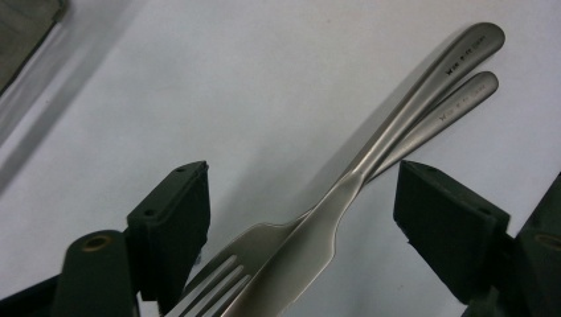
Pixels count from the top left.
1. What's the range from the camera to the spot at pixel (x=469, y=230)?
Around 6.8 cm
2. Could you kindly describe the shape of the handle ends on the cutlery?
The handle ends are rounded.
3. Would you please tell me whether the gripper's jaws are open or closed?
The gripper's jaws are open.
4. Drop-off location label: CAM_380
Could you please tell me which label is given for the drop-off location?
It is CAM_380.
5. Give me the depth of the steel fork located at (x=218, y=278).
Around 13.7 cm
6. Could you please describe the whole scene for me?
A metal knife and fork lie crossed on a plain, pale surface, with the dark jaws of a gripper on either side of them. Part of a dark grey object shows in the top left corner, and something dark is at the right edge.
